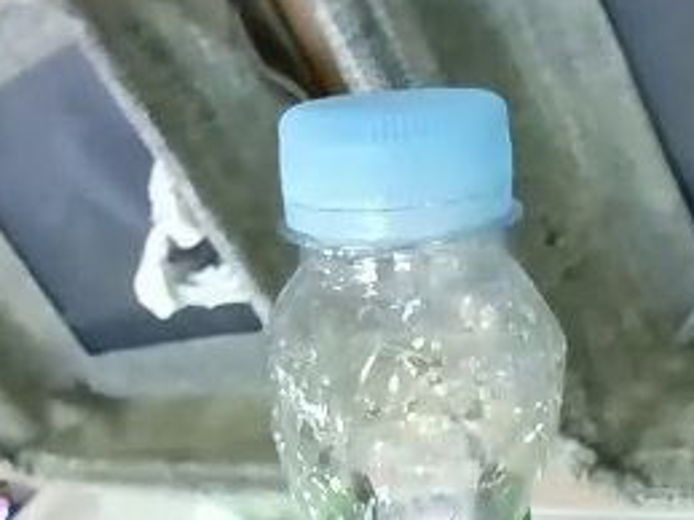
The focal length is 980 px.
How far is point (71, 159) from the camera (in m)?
0.432
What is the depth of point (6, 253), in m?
0.507
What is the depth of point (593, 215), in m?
0.309
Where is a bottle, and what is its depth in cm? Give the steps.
Location: (413, 339)
Opposite edges: (281, 462), (554, 448)
Span in the image = √((554 - 281)² + (462 - 448)²) = 273 px
True span ≈ 3.5 cm
Depth = focal length × true span / span in the image = 980 × 3.5 / 273 = 12.6 cm
